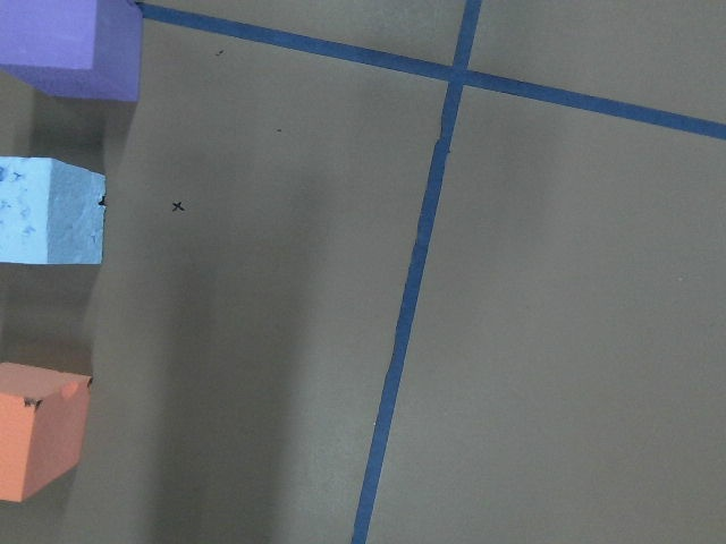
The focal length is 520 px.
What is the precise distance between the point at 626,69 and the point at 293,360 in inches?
11.72

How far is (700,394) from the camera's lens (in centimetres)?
35.6

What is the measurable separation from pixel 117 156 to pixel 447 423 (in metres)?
0.29

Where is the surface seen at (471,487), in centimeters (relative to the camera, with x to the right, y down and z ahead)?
(7.3, 14.8, 35.6)

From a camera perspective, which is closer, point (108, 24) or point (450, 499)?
point (108, 24)

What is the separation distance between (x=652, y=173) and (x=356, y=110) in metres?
0.20

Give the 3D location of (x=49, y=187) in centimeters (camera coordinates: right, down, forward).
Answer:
(-17.7, -4.7, 29.4)

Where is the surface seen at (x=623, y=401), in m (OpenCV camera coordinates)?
(0.176, 0.089, 0.356)

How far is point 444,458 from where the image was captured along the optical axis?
0.36 m

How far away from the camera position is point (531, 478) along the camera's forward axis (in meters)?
0.36

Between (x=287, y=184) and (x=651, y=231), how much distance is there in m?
0.25

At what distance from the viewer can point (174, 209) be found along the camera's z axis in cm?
35.2

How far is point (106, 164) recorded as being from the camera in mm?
351

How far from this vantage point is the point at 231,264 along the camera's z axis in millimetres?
353

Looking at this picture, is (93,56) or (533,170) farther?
(533,170)

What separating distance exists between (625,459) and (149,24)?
0.43m

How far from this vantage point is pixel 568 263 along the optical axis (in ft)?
1.16

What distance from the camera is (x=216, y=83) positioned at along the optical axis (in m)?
0.35

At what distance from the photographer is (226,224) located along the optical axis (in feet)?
1.16

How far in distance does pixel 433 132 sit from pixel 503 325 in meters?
0.14

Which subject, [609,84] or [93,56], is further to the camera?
[609,84]
